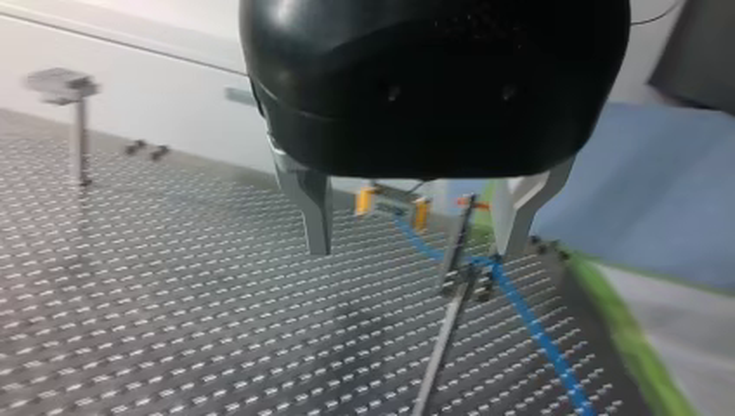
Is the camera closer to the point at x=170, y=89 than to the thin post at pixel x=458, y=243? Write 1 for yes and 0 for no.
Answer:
0
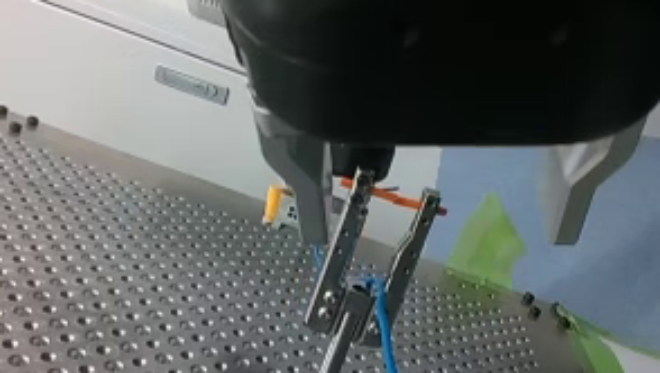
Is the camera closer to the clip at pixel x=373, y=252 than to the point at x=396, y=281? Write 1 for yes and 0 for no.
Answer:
0
